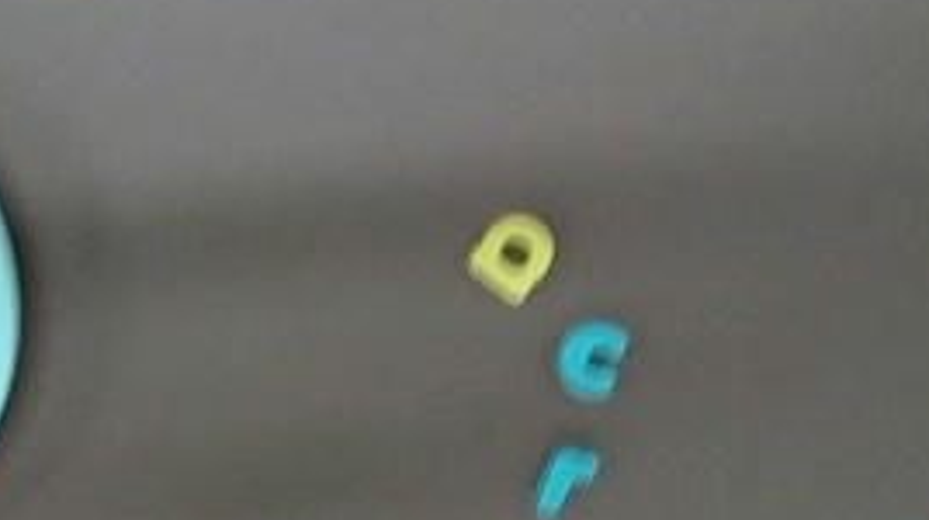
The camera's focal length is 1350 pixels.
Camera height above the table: 454 millimeters
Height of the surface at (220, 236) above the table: 0 millimeters
